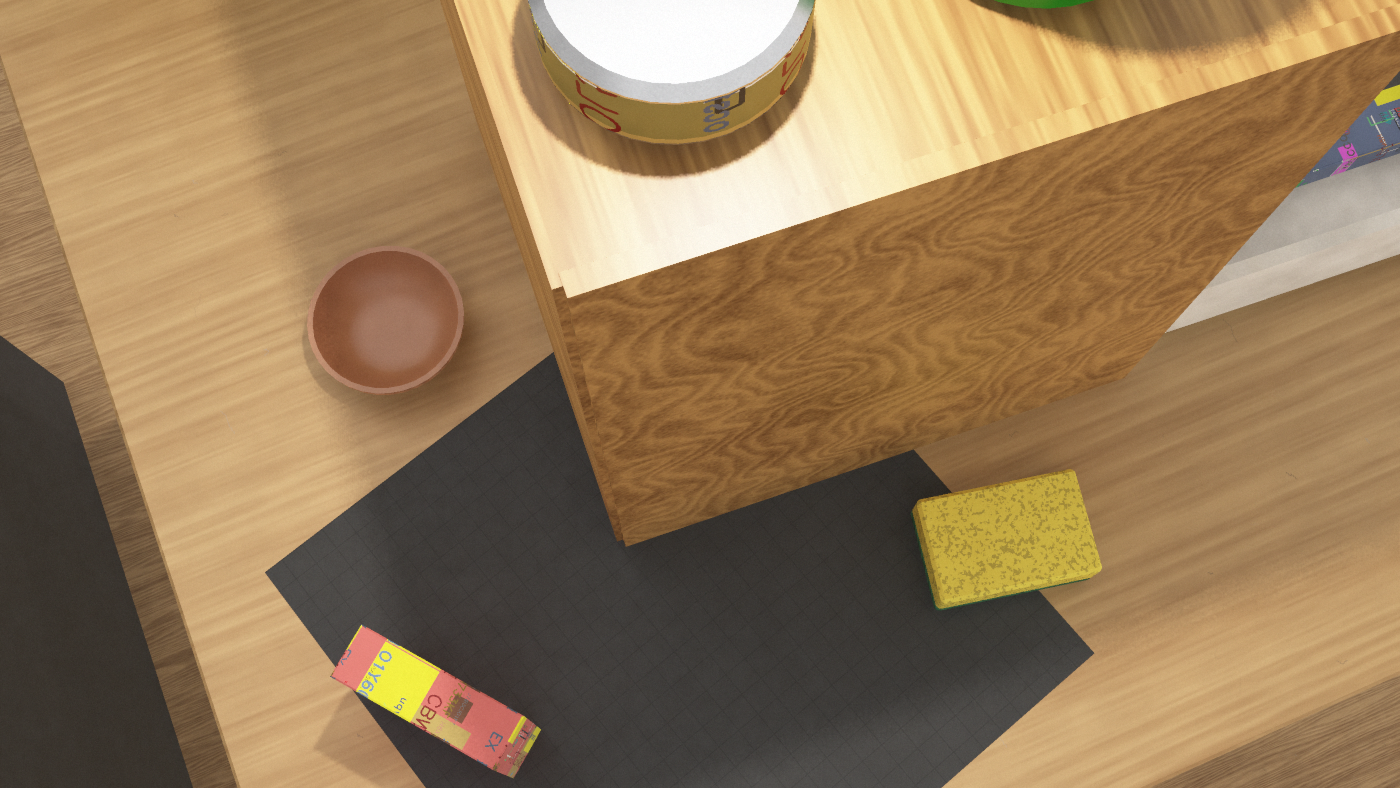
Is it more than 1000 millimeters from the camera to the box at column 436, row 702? no
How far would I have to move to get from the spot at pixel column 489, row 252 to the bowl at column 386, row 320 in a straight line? 69 millimeters
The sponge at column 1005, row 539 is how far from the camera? 794 millimeters
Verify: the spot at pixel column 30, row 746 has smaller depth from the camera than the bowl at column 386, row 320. no
